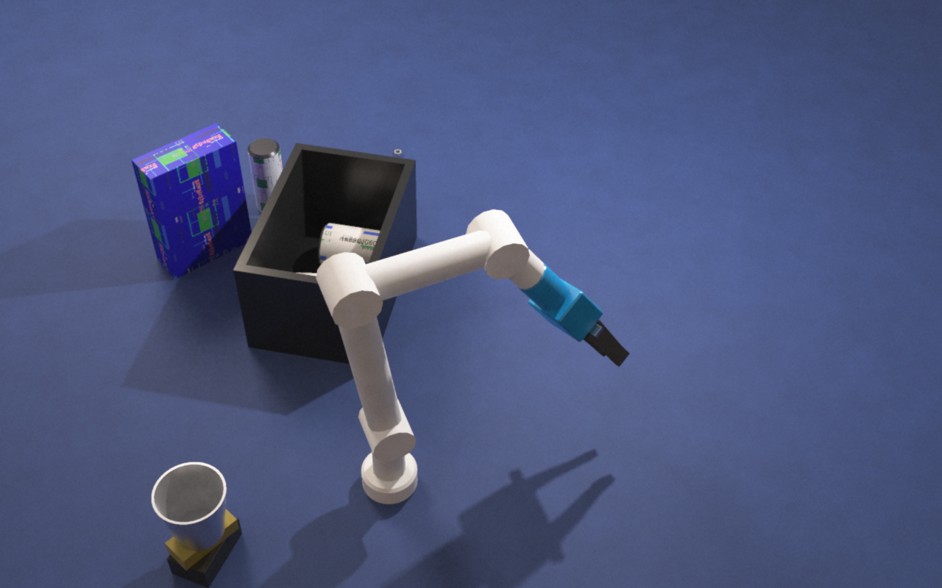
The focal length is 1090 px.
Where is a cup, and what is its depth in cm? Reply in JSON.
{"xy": [192, 503], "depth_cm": 140.3}
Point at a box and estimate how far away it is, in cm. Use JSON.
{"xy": [193, 199], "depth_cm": 171.2}
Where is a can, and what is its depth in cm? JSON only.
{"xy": [264, 168], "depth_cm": 182.0}
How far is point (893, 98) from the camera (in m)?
2.179
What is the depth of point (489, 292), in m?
1.782
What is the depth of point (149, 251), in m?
1.832
